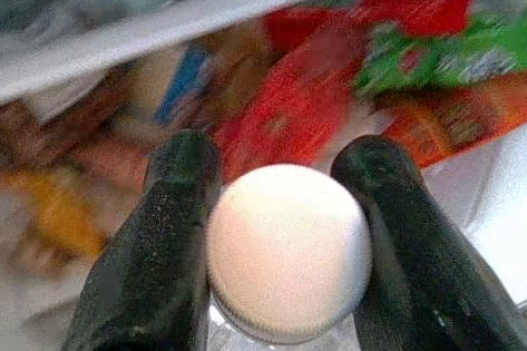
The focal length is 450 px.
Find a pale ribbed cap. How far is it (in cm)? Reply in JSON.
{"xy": [289, 235], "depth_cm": 7.3}
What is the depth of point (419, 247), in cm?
6.3
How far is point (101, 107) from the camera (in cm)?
40.4
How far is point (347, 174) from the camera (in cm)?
8.6
